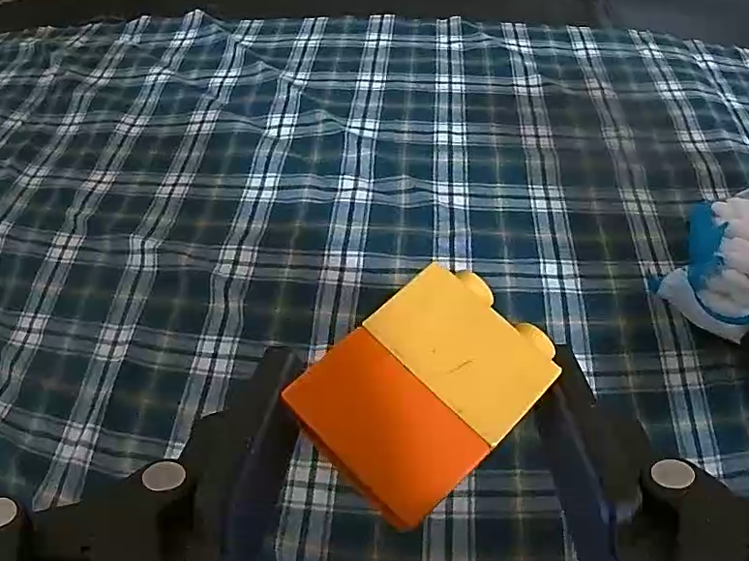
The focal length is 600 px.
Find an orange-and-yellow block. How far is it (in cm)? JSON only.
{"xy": [427, 387], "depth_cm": 9.8}
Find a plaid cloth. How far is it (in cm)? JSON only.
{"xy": [18, 256], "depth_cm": 20.3}
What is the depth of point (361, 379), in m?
0.10
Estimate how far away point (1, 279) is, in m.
0.19
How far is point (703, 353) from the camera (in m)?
0.19
